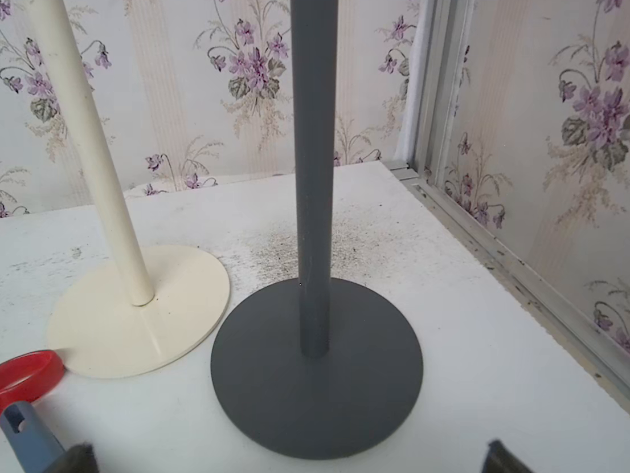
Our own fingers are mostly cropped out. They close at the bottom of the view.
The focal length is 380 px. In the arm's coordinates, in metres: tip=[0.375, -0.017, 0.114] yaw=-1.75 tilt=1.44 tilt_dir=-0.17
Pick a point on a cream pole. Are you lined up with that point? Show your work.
Cream pole: pixel (78, 101)
Going straight down, the gripper lands: below the image
Error right in the image ≈ -0.118 m
Error up in the image ≈ 0.181 m
Image right, in the arm's axes = (cos(yaw), sin(yaw)) = (cos(-1.75), sin(-1.75)) = (-0.178, -0.984)
Image up, in the arm's axes = (-sin(yaw), cos(yaw)) = (0.984, -0.178)
Move = error right · image right + error up · image up = -0.118 · (-0.178, -0.984) + 0.181 · (0.984, -0.178) = (0.199, 0.084) m
New position = tip + move = (0.375, -0.017) + (0.199, 0.084) = (0.574, 0.067) m
Length of the move = √(0.199² + 0.084²) = 0.216 m
Lined up (within 0.02 m)? 0.216 ≥ 0.02, so no
